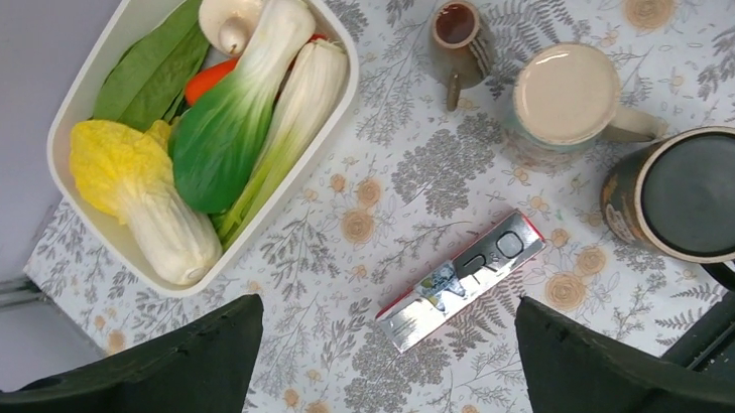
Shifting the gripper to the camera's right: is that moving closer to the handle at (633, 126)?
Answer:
yes
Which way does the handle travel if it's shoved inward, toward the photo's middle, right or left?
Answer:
left
